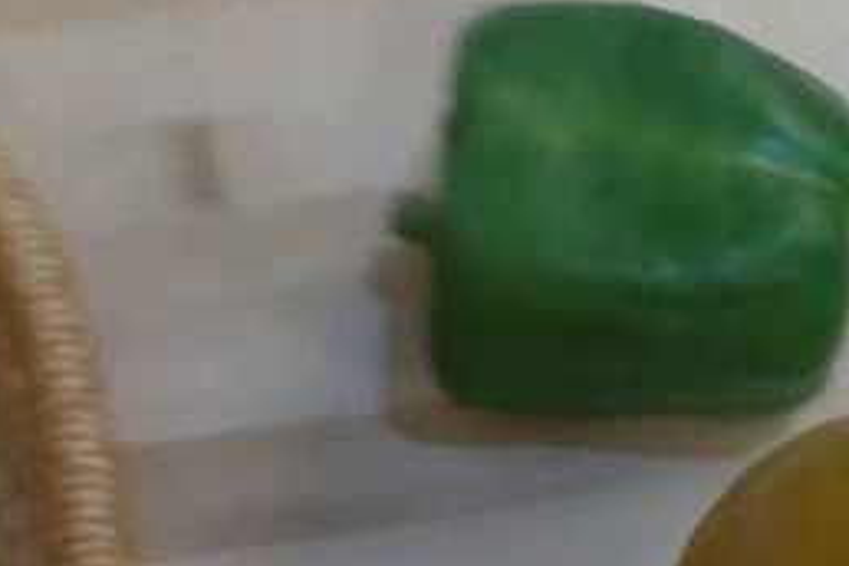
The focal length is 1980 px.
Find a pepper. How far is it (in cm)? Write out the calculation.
Position in the image: (653, 192)
Edge pixels: (633, 4), (633, 412)
Apparent size = 412 - 4 = 408 px
Real size ≈ 7.5 cm
Depth = focal length * real size / apparent size = 1980 * 7.5 / 408 = 36.4 cm
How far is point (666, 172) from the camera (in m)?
0.345
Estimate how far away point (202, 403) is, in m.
0.398
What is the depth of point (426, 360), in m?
0.404
